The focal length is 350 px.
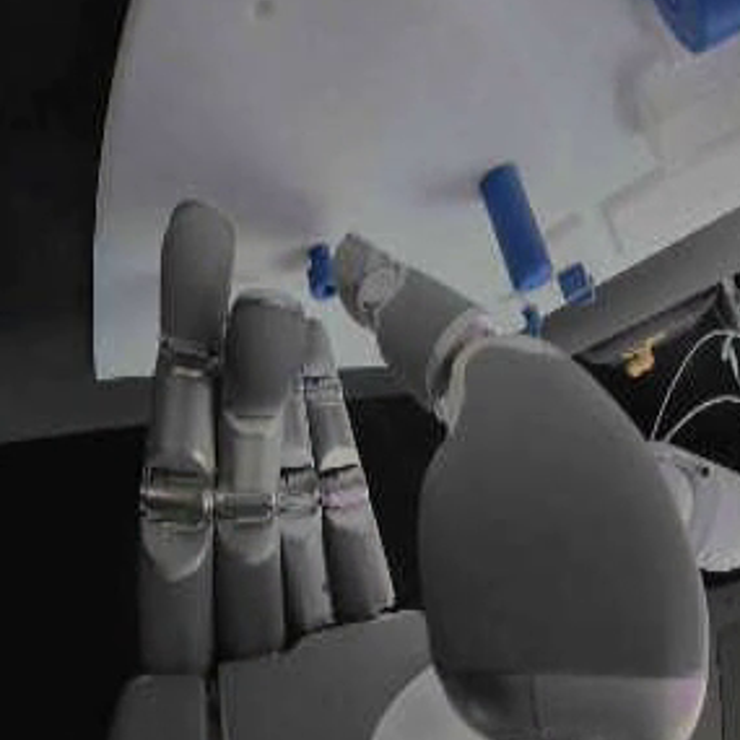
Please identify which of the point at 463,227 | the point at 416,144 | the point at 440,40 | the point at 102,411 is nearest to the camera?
the point at 440,40

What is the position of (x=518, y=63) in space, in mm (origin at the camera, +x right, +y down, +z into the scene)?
(44, -79, 89)

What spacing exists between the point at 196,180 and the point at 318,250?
0.054 m

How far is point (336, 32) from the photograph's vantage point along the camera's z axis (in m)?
0.071

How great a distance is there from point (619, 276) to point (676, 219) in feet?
0.361

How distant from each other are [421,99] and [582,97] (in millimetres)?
67

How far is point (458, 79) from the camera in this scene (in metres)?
0.091

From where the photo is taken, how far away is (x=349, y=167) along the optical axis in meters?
0.110

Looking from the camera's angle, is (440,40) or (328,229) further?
(328,229)

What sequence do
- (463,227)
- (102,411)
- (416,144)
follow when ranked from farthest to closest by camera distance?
(102,411), (463,227), (416,144)

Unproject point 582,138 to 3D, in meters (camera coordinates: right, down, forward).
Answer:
(0.090, -0.083, 0.124)

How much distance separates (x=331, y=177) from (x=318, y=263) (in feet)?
0.095

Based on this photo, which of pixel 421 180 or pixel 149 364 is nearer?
pixel 421 180

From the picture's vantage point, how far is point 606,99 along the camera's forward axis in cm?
10.5

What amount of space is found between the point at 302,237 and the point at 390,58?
0.067m

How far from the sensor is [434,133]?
10.7cm

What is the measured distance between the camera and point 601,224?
0.192 m

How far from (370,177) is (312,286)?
0.039 meters

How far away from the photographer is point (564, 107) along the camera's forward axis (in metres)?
0.108

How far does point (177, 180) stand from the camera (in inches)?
3.51

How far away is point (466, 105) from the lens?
0.328 feet

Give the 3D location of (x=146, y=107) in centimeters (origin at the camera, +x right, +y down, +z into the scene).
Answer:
(-5.5, -5.3, 6.8)

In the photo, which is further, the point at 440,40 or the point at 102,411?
the point at 102,411
